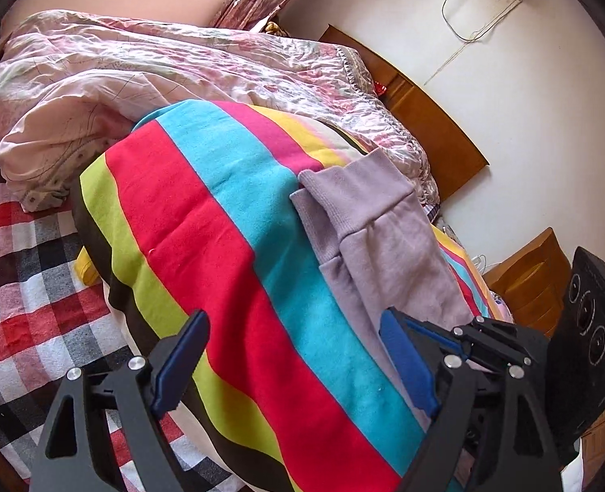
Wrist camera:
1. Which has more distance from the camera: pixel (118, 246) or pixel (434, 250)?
Pixel (434, 250).
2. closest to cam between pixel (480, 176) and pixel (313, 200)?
Pixel (313, 200).
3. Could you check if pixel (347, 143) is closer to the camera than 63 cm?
Yep.
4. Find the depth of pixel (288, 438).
13.5 cm.
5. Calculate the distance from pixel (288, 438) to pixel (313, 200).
17.9 cm.
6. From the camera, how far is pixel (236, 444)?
14.0 cm.
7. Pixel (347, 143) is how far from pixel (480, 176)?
146.9 cm.
